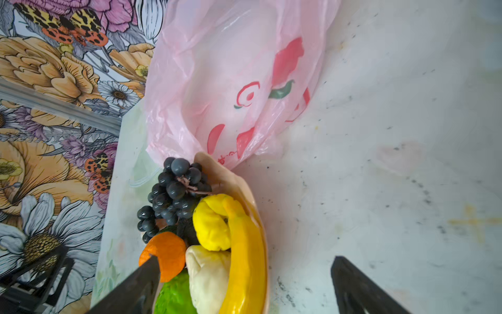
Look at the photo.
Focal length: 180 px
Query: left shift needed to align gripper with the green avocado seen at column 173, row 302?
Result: Yes
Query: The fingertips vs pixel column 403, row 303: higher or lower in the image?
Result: In the image, the fingertips appear higher than pixel column 403, row 303.
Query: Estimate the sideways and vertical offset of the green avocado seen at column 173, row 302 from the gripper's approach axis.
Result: Shift 8 cm to the left and 13 cm down.
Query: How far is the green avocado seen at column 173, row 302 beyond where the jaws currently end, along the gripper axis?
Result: About 5 cm, forward only.
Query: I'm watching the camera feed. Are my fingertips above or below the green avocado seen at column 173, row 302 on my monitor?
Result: The fingertips appear above the green avocado seen at column 173, row 302 in the picture.
